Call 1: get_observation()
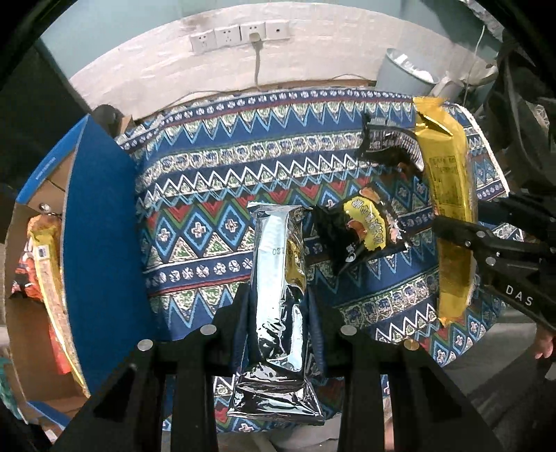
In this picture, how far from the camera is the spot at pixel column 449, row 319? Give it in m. 0.162 m
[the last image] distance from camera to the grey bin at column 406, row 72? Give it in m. 0.468 m
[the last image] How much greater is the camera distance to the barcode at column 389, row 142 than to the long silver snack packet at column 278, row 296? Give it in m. 0.110 m
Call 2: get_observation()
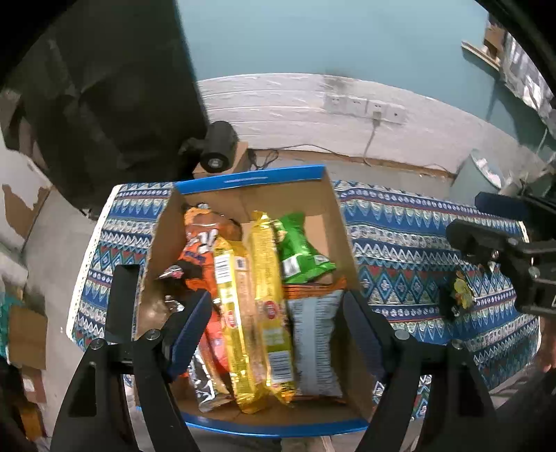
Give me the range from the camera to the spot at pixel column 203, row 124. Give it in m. 0.793 m
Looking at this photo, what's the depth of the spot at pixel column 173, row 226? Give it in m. 0.282 m
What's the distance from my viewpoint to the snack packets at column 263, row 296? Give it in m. 0.222 m
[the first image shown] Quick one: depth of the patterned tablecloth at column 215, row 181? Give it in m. 0.222 m
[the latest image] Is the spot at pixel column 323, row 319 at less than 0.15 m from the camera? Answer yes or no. no
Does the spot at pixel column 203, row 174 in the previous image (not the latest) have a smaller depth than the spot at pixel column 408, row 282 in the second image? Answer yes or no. yes
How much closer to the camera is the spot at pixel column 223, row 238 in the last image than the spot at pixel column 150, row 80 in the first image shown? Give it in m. 0.282 m
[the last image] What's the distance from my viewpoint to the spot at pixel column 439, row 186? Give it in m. 0.854 m
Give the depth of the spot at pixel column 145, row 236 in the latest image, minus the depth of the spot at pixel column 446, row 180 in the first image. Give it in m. 0.260 m
